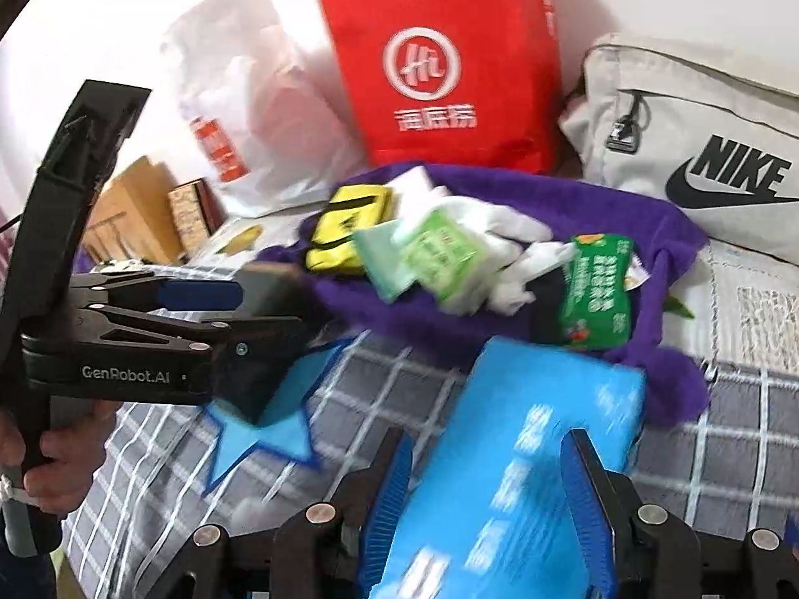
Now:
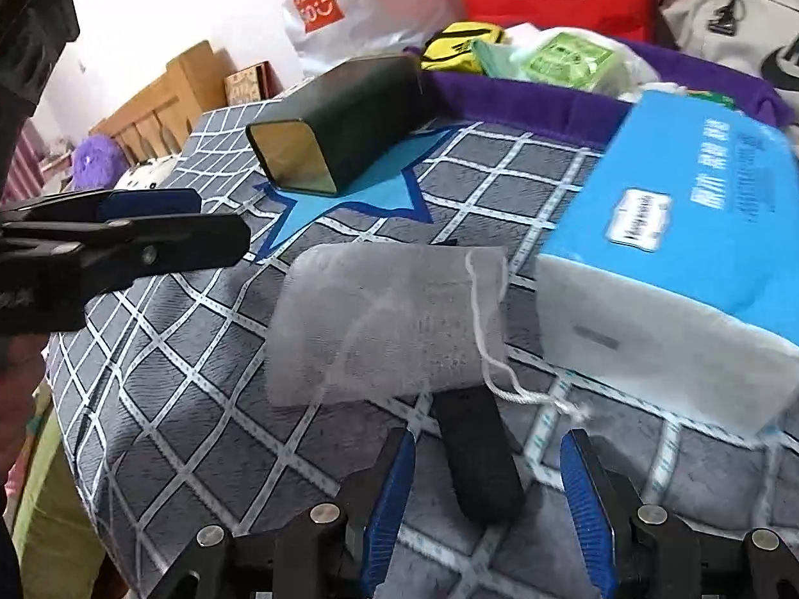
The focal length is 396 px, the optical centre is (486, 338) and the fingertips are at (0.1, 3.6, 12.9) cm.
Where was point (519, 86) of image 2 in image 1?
[388, 309]
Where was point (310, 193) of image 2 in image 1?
[234, 416]
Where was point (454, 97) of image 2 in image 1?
[338, 310]
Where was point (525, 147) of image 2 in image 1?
[399, 376]
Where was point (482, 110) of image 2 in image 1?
[364, 322]
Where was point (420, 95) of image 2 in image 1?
[308, 308]
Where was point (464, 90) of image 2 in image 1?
[344, 306]
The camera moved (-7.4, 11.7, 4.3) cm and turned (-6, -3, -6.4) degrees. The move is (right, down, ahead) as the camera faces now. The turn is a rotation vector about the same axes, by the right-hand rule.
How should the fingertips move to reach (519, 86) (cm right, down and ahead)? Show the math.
Same point in image 1: (388, 309)
Lens distortion: too large to triangulate
Estimated depth ≈ 22.8 cm
Right of the camera ≈ 2.3 cm
Down from the camera ≈ -17.1 cm
Offset = (right, down, depth) − fingertips = (2.3, -17.1, 22.8) − (0.1, 3.6, 12.9) = (2.2, -20.7, 9.9) cm
Between the fingers? no
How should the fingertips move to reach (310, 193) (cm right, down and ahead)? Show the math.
Same point in image 1: (234, 416)
Lens distortion: too large to triangulate
Estimated depth ≈ 24.5 cm
Right of the camera ≈ -12.4 cm
Down from the camera ≈ -10.2 cm
Offset = (right, down, depth) − fingertips = (-12.4, -10.2, 24.5) − (0.1, 3.6, 12.9) = (-12.5, -13.8, 11.6) cm
Between the fingers? no
